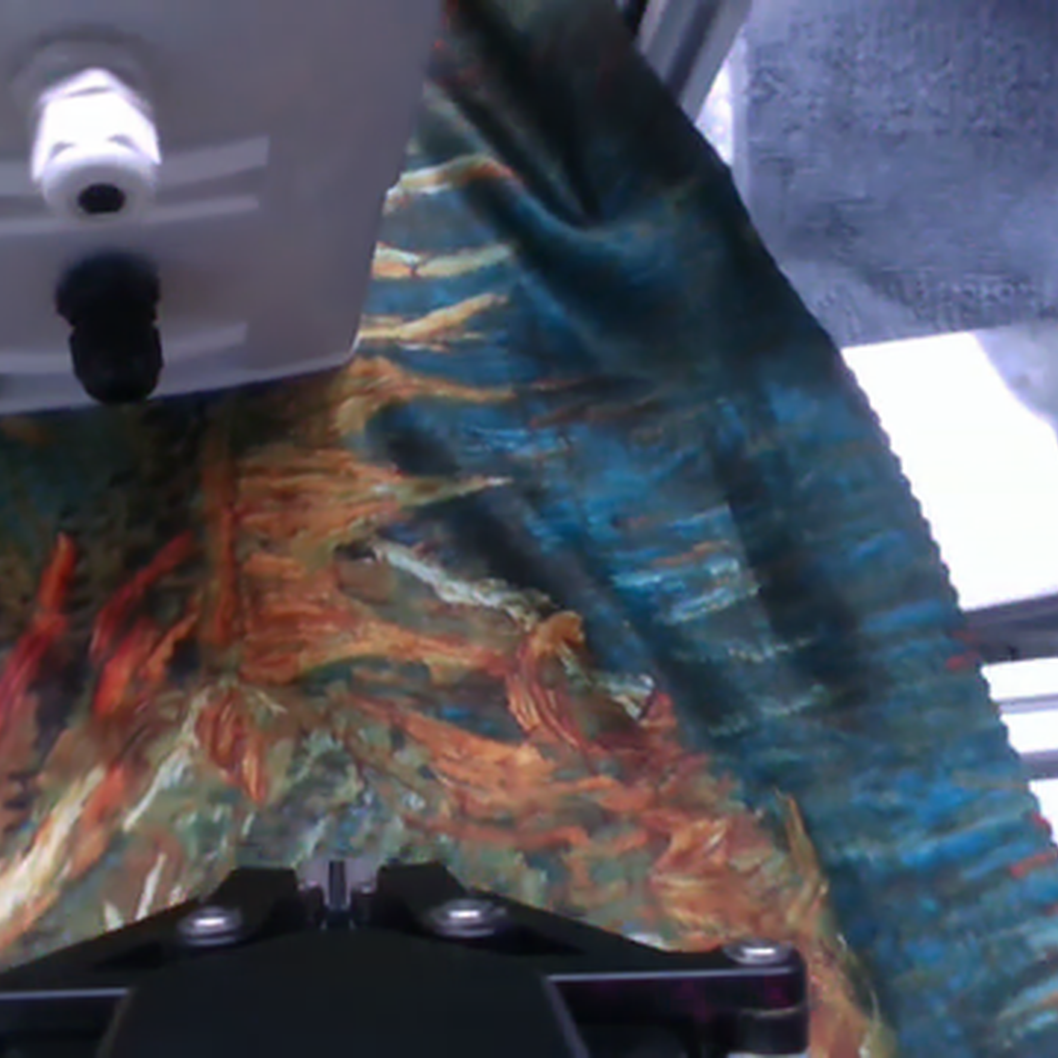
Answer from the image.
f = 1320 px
the white knob depth (metres): 0.29
the white knob breadth (metres): 0.03
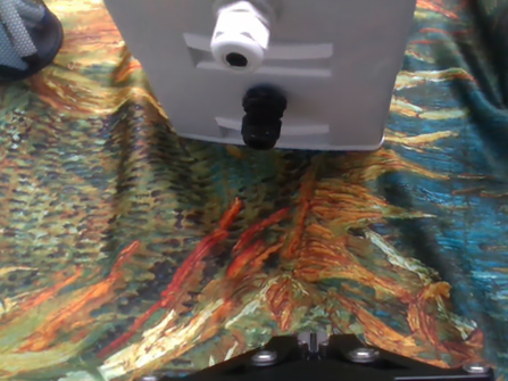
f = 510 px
the black knob at pixel (263, 114) depth (metres): 0.33
